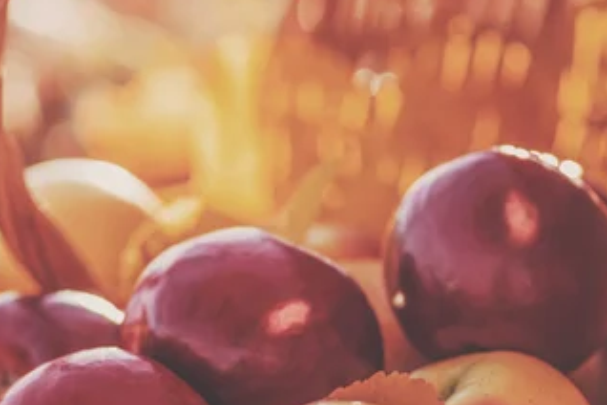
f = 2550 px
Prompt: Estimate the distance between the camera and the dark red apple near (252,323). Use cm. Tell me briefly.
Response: Roughly 74 cm from the viewpoint.

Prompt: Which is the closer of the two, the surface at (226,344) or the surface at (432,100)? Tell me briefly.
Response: Closer: the surface at (226,344)

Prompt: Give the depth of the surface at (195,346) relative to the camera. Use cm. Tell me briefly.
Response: Estimated at 75 cm.

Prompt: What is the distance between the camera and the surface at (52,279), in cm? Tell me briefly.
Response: Close to 84 cm.

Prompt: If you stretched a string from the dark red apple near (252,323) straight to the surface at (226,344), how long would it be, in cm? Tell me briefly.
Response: Close to 1 cm.

